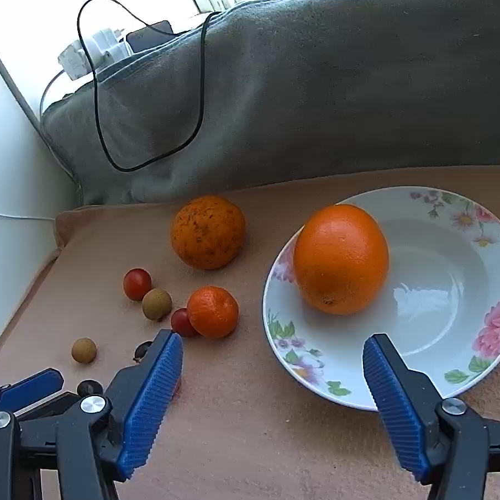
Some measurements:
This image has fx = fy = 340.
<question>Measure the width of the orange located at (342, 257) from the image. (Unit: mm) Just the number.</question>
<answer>61</answer>
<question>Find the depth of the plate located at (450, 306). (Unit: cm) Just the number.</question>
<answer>20.2</answer>
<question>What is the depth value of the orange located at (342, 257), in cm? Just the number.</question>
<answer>19.7</answer>
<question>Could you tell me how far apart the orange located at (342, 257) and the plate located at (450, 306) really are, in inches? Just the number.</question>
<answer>3.3</answer>
